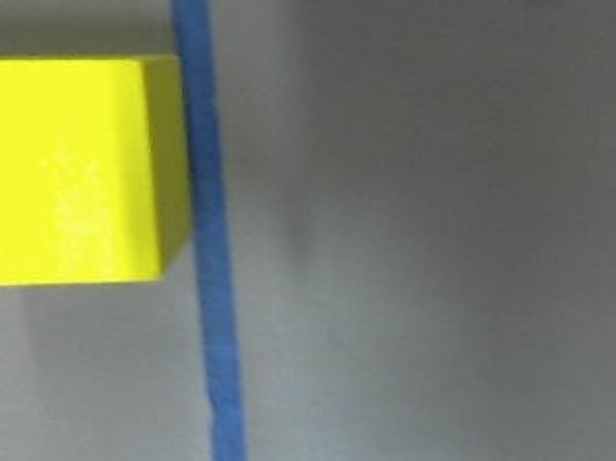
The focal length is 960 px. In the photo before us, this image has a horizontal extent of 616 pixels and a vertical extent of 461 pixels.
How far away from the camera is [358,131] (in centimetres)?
27.1

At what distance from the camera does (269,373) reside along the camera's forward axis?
0.938 ft

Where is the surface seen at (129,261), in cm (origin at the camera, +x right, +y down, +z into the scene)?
(-4.1, 0.7, 23.0)

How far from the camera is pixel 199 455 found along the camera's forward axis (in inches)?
11.48

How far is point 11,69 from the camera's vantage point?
0.732 feet

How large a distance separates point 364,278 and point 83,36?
10.1 cm

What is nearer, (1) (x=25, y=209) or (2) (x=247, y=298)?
(1) (x=25, y=209)

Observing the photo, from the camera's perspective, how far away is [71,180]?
0.745 ft

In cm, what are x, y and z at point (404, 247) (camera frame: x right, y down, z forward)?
(2.8, 0.5, 27.7)

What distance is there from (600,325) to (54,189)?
0.158 meters

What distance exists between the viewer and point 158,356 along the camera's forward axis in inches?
11.27

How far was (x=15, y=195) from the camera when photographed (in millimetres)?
228

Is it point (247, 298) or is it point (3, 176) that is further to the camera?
point (247, 298)

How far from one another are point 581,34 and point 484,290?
0.259ft

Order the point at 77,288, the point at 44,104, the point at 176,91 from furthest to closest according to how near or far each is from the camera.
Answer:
the point at 77,288
the point at 176,91
the point at 44,104

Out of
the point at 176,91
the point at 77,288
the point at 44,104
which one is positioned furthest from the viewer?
the point at 77,288

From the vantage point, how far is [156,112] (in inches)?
9.26

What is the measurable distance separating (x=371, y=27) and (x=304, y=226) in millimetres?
59

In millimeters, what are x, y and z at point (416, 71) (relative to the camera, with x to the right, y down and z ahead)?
(30, -45, 267)

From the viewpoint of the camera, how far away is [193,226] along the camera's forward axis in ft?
0.913

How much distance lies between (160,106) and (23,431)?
112 mm

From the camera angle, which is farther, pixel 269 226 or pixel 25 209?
pixel 269 226

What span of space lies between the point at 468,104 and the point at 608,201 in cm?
5.1
